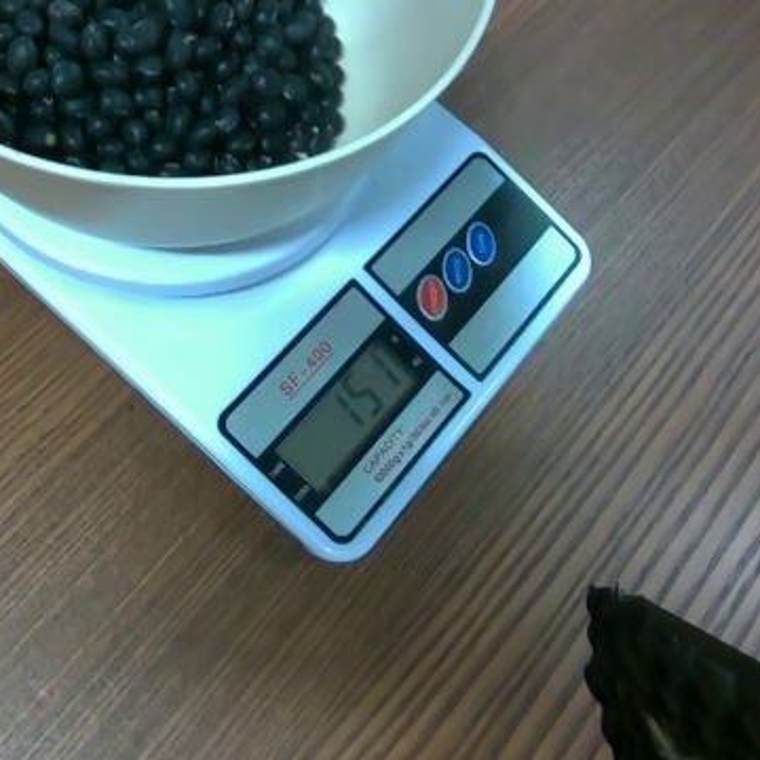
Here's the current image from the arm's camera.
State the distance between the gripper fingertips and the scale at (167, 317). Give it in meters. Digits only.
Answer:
0.137
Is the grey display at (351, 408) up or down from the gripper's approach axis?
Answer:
down
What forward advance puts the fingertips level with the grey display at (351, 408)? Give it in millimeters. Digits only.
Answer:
124
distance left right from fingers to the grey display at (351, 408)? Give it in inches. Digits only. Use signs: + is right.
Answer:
0.9
